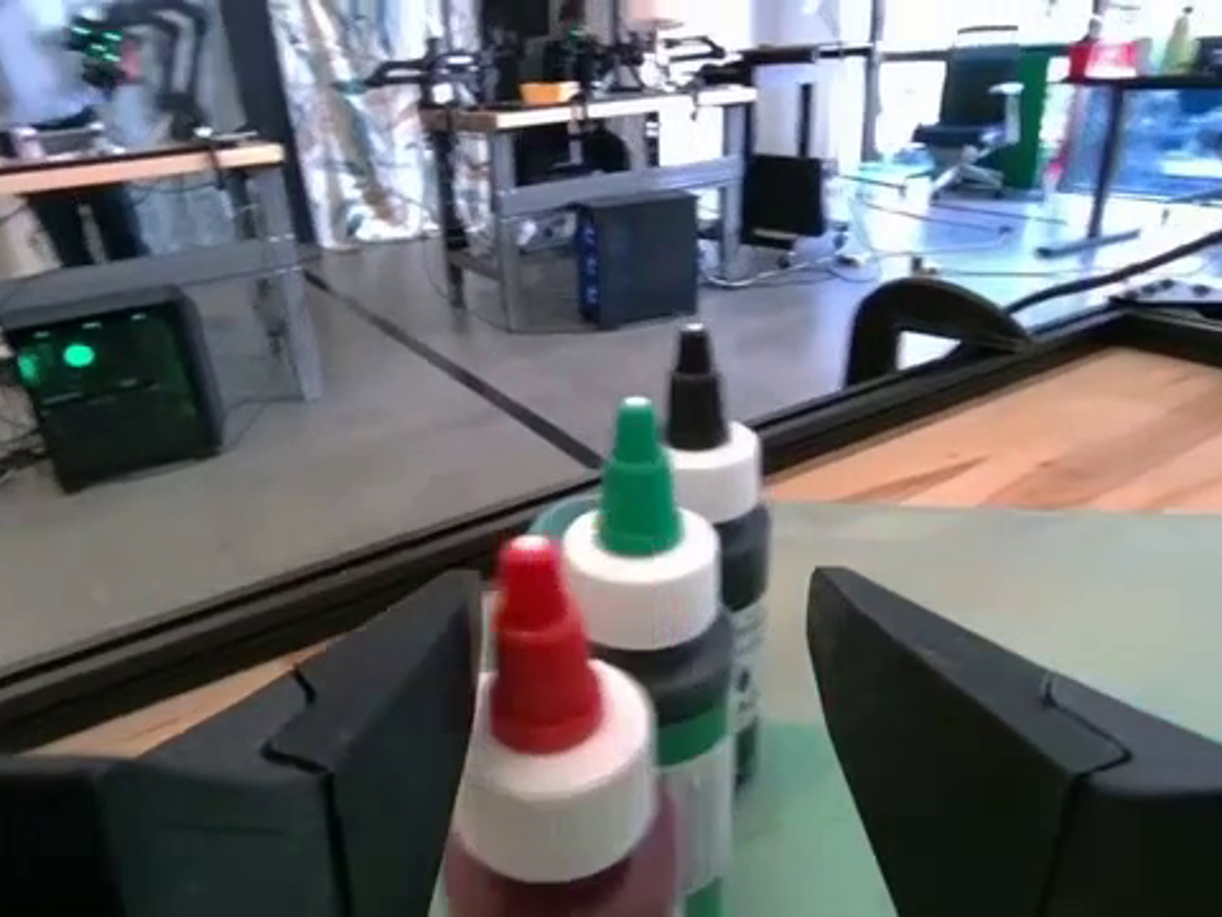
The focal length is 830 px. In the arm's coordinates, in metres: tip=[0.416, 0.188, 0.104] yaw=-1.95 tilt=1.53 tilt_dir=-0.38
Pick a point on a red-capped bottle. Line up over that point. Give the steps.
Red-capped bottle: at (540, 742)
Going straight down, the gripper lands at: (650, 670)
Error right in the image ~ -0.014 m
Error up in the image ~ -0.015 m
Image right, in the arm's axes = (cos(yaw), sin(yaw)) = (cos(-1.95), sin(-1.95)) = (-0.370, -0.929)
Image up, in the arm's axes = (-sin(yaw), cos(yaw)) = (0.929, -0.370)
Move = error right * image right + error up * image up = -0.014 * (-0.370, -0.929) + (-0.015) * (0.929, -0.370) = (-0.009, 0.019) m
Goal = tip + move = (0.416, 0.188) + (-0.009, 0.019) = (0.407, 0.207) m
Distance to move = sqrt((-0.009)**2 + 0.019**2) = 0.021 m
Lined up before moving (within 0.02 m)? 0.021 >= 0.02, so no
